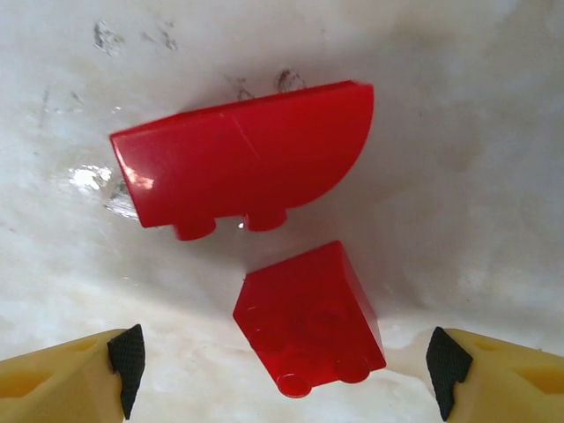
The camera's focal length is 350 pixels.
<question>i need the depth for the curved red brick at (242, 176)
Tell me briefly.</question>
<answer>The camera is 62 mm from the curved red brick at (242, 176).</answer>
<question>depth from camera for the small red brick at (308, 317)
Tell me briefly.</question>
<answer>It's roughly 86 mm from the lens.</answer>
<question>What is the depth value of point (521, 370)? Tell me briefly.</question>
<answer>About 69 mm.</answer>
